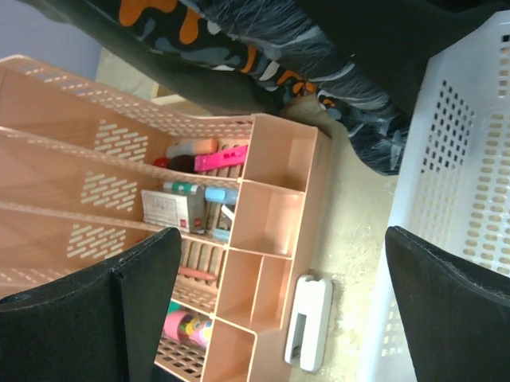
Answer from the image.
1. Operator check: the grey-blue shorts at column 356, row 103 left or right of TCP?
right
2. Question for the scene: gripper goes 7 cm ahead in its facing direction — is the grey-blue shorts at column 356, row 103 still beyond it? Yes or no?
yes
